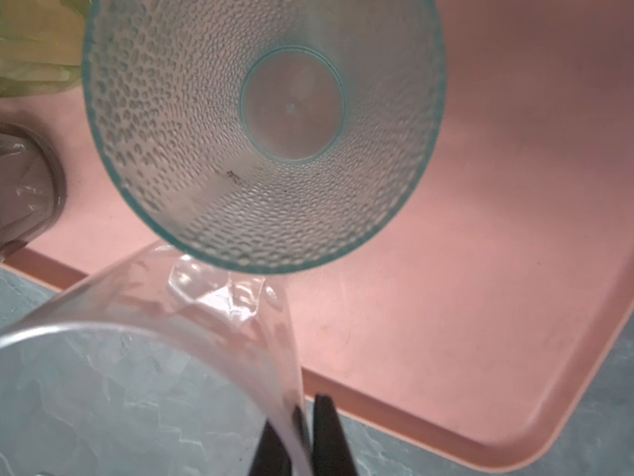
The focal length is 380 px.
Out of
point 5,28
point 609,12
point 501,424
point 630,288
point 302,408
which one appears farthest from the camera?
point 501,424

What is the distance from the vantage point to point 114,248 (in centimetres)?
20.9

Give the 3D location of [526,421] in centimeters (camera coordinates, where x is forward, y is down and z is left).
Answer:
(24.0, 9.8, -12.1)

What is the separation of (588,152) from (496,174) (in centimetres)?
4.7

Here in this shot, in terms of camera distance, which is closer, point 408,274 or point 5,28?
point 5,28

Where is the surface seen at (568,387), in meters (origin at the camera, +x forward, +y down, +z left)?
(0.230, 0.077, -0.140)

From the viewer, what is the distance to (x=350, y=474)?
0.243 feet

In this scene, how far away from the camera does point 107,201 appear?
20.2 centimetres

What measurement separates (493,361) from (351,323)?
8.2 centimetres

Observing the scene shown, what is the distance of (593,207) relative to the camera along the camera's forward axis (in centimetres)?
20.7

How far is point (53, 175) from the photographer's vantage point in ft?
0.64

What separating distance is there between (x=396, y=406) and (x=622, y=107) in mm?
191

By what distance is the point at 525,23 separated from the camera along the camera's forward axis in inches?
7.14

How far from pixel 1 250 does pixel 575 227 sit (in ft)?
0.92

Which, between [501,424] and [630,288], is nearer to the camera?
[630,288]

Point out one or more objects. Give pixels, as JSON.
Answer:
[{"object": "clear glass", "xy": [225, 299]}]

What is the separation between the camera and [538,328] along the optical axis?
22.5cm

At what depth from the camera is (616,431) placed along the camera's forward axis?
9.73 inches
